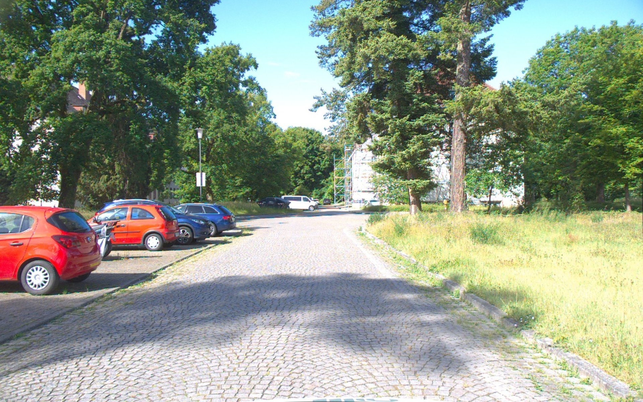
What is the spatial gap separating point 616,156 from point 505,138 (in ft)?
40.9

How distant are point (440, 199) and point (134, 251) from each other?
5395 cm

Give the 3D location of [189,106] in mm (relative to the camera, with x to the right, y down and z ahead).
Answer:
(-9838, -6229, 38810)

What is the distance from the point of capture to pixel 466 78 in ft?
102

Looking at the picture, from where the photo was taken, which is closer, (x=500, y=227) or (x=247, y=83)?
(x=500, y=227)

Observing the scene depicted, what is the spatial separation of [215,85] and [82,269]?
32.2 metres

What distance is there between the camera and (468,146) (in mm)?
37132

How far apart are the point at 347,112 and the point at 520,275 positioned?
25.7 meters

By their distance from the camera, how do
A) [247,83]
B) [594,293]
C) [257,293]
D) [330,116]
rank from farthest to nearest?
[247,83] > [330,116] > [257,293] > [594,293]

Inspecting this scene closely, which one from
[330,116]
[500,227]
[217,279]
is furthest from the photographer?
[330,116]

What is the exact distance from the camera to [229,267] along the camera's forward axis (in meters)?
12.3

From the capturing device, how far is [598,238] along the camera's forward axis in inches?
617

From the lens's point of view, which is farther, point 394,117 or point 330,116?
point 330,116

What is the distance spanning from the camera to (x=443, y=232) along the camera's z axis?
1801 cm

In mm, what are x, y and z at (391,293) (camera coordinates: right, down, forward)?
(1074, 1508, 8940)

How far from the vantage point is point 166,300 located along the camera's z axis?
841 cm

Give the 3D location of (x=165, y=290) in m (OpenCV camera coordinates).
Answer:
(-2.85, 1.55, 9.53)

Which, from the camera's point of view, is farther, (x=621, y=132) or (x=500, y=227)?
(x=621, y=132)

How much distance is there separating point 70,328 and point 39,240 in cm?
309

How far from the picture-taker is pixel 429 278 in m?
11.2

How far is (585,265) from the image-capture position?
10943 mm

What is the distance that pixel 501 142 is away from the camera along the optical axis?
3199 cm

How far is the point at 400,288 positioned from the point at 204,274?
431cm
